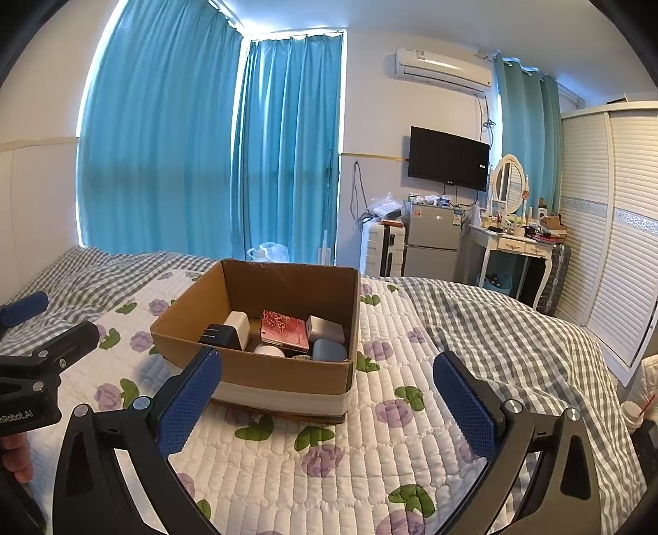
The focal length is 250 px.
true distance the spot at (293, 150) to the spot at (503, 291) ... 2.12 meters
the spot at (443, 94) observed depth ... 1.62 meters
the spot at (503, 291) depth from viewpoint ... 1.66 meters
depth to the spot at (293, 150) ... 2.03 meters
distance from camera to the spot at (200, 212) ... 1.62 meters
